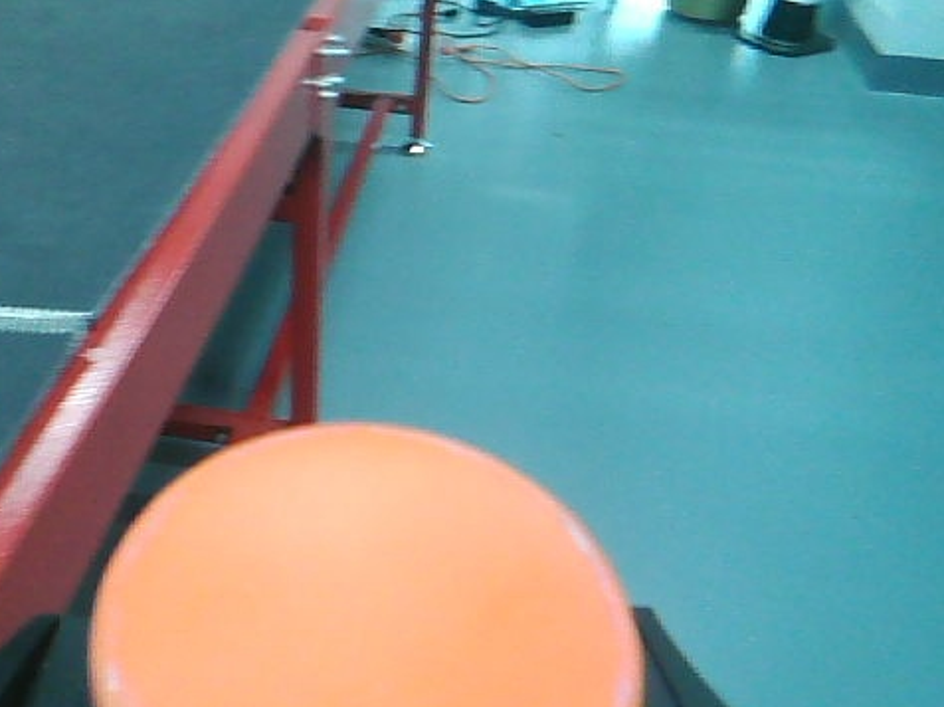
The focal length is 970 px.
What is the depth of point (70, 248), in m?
0.771
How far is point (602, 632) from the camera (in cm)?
8.5
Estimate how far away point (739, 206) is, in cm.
254.4
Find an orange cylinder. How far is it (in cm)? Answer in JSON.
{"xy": [367, 680], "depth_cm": 8.0}
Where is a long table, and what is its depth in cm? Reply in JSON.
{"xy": [145, 393], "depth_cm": 66.9}
